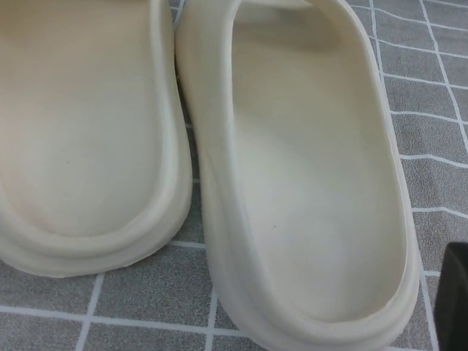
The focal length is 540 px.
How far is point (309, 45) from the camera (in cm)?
31.7
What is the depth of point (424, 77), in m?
0.375
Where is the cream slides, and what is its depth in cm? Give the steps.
Location: (296, 156)
Opposite edges: (201, 178), (396, 147)
Size in the image = sqrt((396 - 201)^2 + (178 - 147)^2) = 197 px
Physical size ≈ 9.3 cm
Distance from the camera = focal length * physical size / size in the image = 540 * 9.3 / 197 = 25.5 cm
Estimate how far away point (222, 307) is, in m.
0.225
